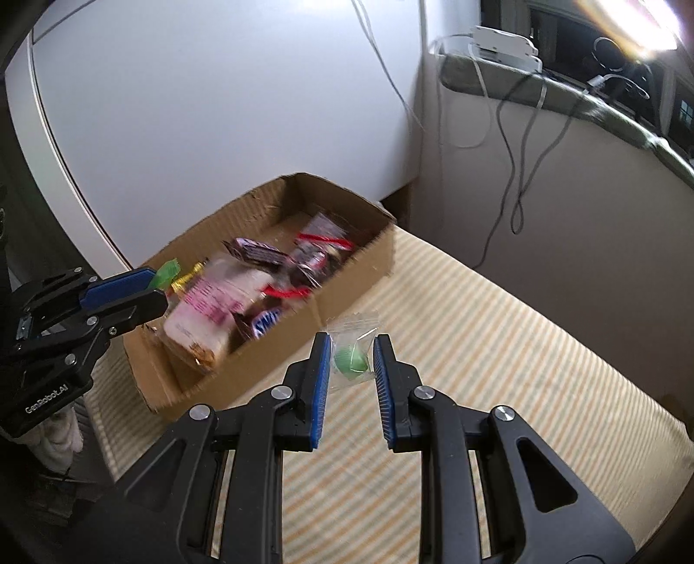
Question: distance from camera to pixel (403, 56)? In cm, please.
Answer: 37.5 cm

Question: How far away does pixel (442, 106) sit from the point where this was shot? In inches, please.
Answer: 17.8 in

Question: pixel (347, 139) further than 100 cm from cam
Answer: no

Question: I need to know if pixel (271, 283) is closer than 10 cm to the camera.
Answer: no

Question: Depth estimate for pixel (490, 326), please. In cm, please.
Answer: 21.7 cm

